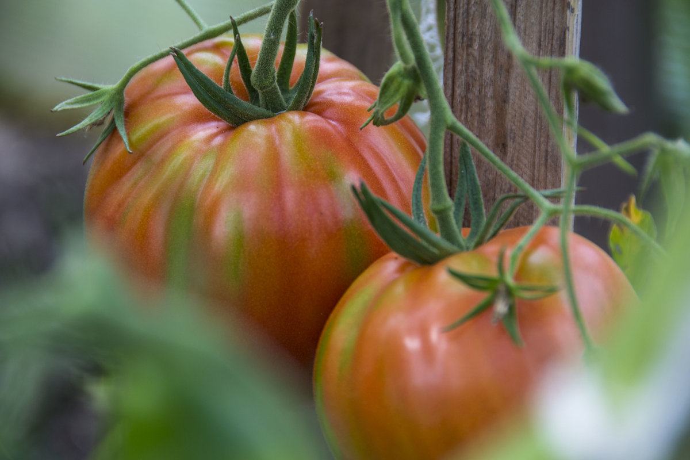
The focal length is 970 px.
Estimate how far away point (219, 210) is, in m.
0.304
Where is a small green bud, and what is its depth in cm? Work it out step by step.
Pixel: (397, 93)
Opposite edges: (362, 127), (415, 66)
Apparent size = √((415 − 362)² + (127 − 66)²) = 81 px
True size ≈ 2.2 cm
Depth = focal length × true size ÷ apparent size = 970 × 2.2 ÷ 81 = 26.3 cm
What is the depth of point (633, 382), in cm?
14.6
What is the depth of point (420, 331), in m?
0.240
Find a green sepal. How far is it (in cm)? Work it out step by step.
Pixel: (217, 94)
Opposite edges: (172, 53), (256, 119)
Apparent size = √((256 − 172)² + (119 − 53)²) = 107 px
True size ≈ 3.6 cm
Depth = focal length × true size ÷ apparent size = 970 × 3.6 ÷ 107 = 32.6 cm
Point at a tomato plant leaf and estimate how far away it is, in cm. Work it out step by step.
Pixel: (631, 242)
Opposite edges: (632, 284), (633, 195)
Apparent size = √((633 − 632)² + (284 − 195)²) = 89 px
True size ≈ 3.1 cm
Depth = focal length × true size ÷ apparent size = 970 × 3.1 ÷ 89 = 33.8 cm
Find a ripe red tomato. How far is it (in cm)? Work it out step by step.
Pixel: (249, 190)
Opposite edges: (89, 176), (410, 204)
Apparent size = √((410 − 89)² + (204 − 176)²) = 322 px
True size ≈ 10.4 cm
Depth = focal length × true size ÷ apparent size = 970 × 10.4 ÷ 322 = 31.3 cm
